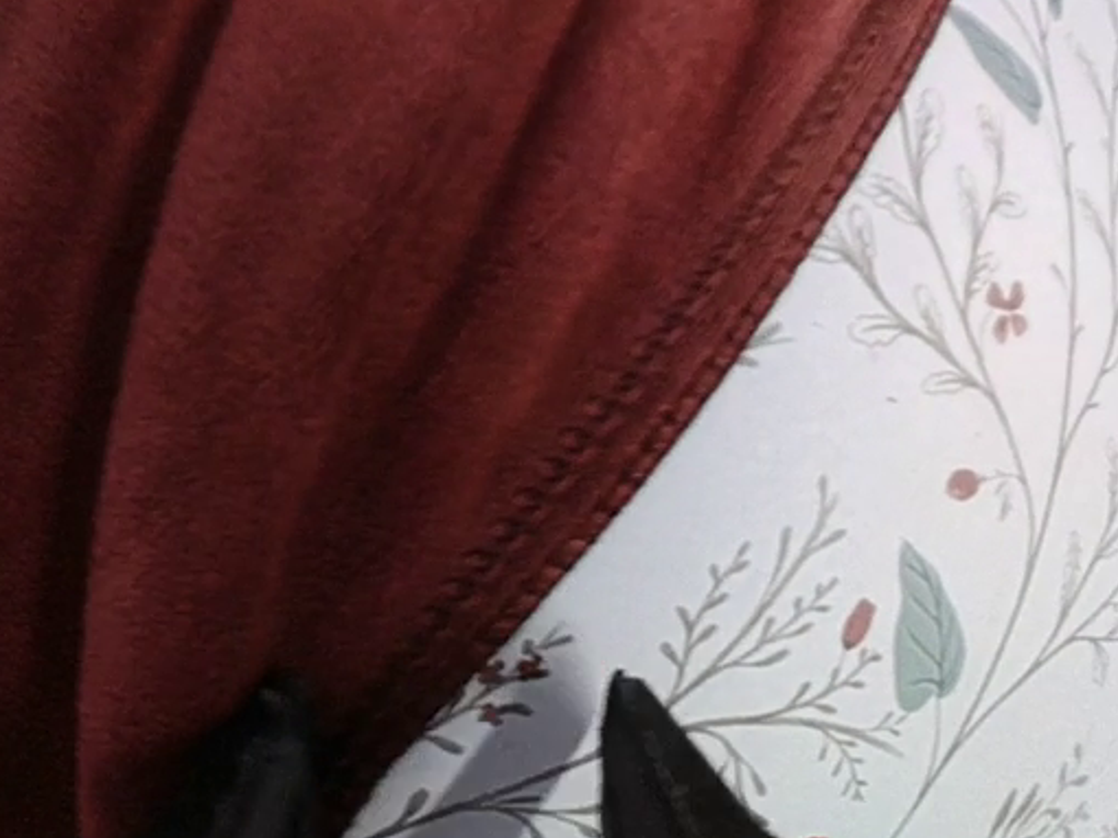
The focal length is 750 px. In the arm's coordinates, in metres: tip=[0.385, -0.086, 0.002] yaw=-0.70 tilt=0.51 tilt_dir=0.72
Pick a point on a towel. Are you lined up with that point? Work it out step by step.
Towel: pixel (360, 174)
Where the gripper would land: (454, 703)
Error right in the image ≈ -0.013 m
Error up in the image ≈ 0.073 m
Image right, in the arm's axes = (cos(yaw), sin(yaw)) = (cos(-0.70), sin(-0.70)) = (0.765, -0.644)
Image up, in the arm's axes = (-sin(yaw), cos(yaw)) = (0.644, 0.765)
Move = error right × image right + error up × image up = -0.013 × (0.765, -0.644) + 0.073 × (0.644, 0.765) = (0.037, 0.064) m
New position = tip + move = (0.385, -0.086) + (0.037, 0.064) = (0.422, -0.022) m
Distance to move = √(0.037² + 0.064²) = 0.074 m
Lined up (within 0.02 m)? 0.074 ≥ 0.02, so no
